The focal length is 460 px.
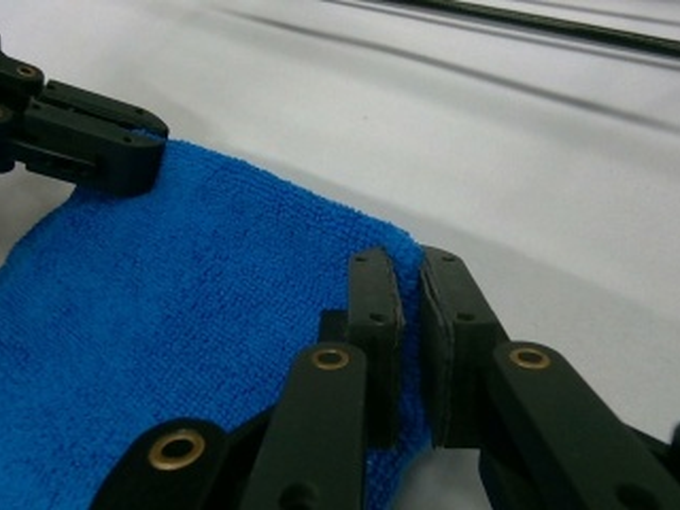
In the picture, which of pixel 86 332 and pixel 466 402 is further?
pixel 86 332

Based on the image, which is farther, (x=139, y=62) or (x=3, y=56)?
(x=139, y=62)

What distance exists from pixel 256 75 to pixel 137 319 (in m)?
0.12

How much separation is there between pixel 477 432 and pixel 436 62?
0.436 feet

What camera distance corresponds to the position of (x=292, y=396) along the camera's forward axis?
2.41 inches

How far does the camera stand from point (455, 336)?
7.3 cm

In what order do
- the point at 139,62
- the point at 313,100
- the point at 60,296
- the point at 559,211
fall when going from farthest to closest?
the point at 139,62 → the point at 313,100 → the point at 60,296 → the point at 559,211

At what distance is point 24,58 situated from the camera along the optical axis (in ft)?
0.89

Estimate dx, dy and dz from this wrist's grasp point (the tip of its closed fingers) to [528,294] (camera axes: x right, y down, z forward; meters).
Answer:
(0.034, 0.004, 0.004)

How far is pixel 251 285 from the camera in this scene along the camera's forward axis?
0.11m

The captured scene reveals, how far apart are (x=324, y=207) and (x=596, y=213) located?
0.07 meters

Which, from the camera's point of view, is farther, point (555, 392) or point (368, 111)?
point (368, 111)

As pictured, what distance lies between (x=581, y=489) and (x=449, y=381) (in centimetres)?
3.1

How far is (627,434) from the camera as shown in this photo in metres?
0.05

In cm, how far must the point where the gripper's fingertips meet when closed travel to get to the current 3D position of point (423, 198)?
3.8

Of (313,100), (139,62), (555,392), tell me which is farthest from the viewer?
(139,62)

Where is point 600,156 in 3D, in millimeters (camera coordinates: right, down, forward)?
(74, -28, 127)

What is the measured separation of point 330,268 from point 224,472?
0.05m

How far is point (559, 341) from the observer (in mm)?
109

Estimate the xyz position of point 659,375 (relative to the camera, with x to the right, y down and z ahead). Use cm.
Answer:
(7.1, 2.7, 9.8)

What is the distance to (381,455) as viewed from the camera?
8.5cm

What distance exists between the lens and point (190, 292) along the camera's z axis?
0.12 m

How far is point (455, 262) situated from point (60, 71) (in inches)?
9.95

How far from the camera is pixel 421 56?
0.17m

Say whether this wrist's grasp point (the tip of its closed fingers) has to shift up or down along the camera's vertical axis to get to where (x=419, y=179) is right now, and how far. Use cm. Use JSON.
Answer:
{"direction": "up", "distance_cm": 3.0}

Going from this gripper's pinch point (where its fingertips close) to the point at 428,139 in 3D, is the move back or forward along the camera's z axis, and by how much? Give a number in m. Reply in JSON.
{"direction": "forward", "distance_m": 0.037}

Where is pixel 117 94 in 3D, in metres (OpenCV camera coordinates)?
(-0.104, -0.076, 0.221)
